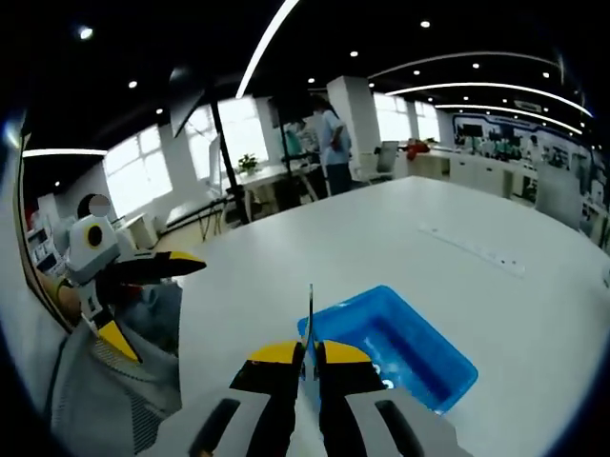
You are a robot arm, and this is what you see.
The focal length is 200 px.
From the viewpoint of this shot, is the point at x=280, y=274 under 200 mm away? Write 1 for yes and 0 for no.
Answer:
0
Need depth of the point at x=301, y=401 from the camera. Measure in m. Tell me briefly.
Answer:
The estimated depth of the point at x=301, y=401 from the camera is 0.168 m.
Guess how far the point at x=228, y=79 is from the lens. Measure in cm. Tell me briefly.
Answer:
The camera is separated from the point at x=228, y=79 by 258.8 cm.
